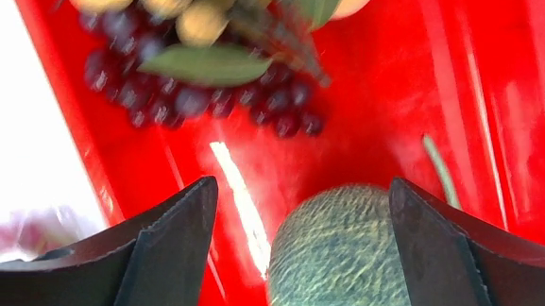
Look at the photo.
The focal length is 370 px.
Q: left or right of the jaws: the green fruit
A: right
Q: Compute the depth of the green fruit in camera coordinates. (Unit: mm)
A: about 190 mm
